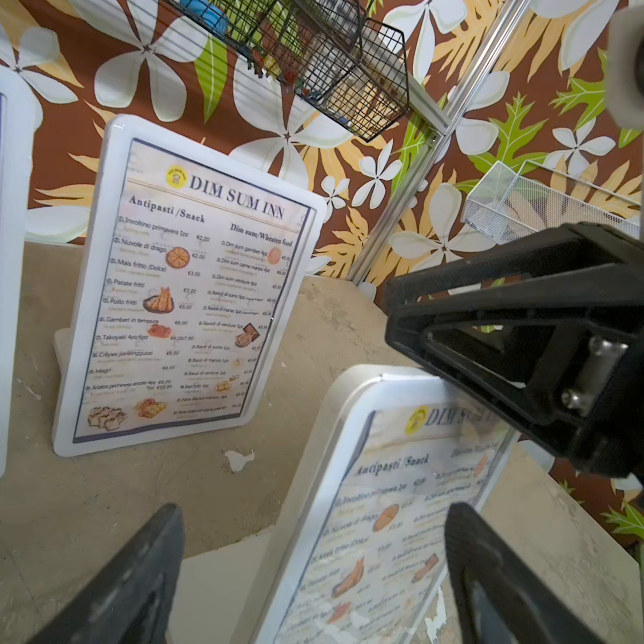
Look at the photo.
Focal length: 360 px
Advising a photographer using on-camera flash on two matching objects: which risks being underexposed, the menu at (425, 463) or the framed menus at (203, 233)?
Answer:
the framed menus
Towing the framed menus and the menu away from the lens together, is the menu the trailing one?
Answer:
yes
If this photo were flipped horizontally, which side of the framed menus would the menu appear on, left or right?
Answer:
left
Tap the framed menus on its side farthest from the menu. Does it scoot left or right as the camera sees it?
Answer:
right
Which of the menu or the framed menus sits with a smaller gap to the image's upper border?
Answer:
the framed menus
